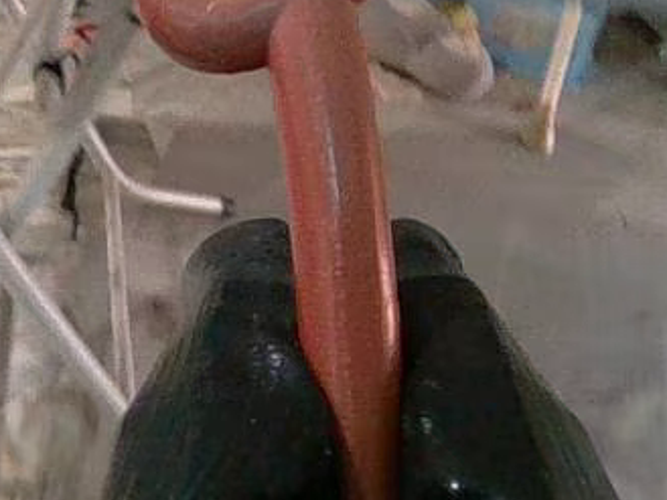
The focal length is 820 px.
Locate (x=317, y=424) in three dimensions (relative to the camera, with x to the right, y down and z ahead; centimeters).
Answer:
(-0.1, 1.2, 6.0)

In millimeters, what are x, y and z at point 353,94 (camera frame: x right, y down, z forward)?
(2, -13, 68)

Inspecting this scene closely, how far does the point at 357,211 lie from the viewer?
6.5 centimetres

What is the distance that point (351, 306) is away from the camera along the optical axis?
0.063m

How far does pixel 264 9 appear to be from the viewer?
0.071m

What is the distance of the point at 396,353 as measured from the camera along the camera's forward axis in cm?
6.4

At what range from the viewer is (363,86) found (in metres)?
0.069

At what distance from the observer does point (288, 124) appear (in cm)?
6.8

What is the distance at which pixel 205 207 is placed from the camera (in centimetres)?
125.0

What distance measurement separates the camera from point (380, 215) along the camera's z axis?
6.6cm

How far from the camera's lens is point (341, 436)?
2.40 inches

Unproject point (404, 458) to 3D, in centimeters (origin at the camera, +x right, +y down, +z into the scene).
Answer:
(0.5, 1.4, 5.9)
